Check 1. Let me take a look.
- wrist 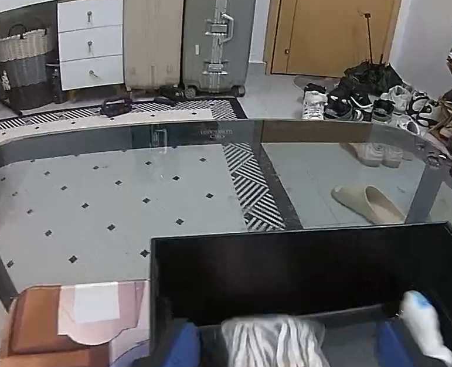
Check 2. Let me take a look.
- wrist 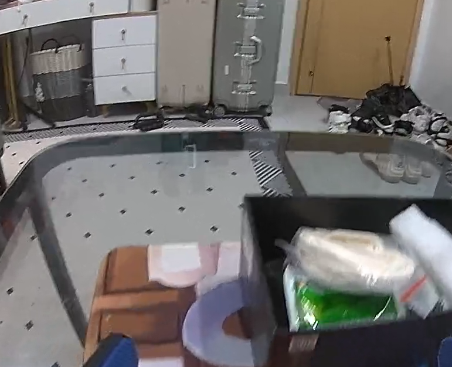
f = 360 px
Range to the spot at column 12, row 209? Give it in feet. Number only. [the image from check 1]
1.2
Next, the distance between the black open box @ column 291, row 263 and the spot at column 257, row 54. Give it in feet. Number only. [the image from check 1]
7.6
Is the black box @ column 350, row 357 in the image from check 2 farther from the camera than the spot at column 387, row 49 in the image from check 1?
no
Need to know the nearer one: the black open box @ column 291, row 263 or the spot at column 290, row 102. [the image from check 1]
black open box @ column 291, row 263
